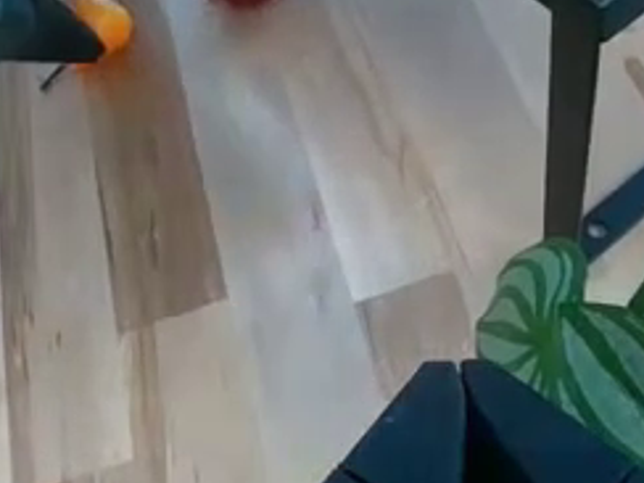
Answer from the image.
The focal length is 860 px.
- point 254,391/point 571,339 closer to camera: Point 571,339.
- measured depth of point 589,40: 7.7 inches.
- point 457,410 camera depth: 3.5 inches.
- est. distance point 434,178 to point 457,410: 10.0 inches.
